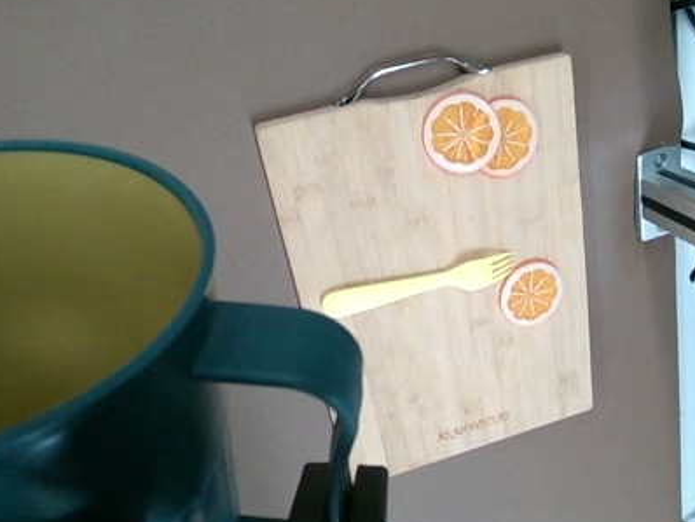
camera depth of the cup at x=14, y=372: 0.167 metres
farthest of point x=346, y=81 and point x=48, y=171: point x=346, y=81
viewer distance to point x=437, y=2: 0.477 metres
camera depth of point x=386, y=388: 0.567 metres
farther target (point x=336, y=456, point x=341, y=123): point x=341, y=123
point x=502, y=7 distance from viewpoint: 0.487 metres
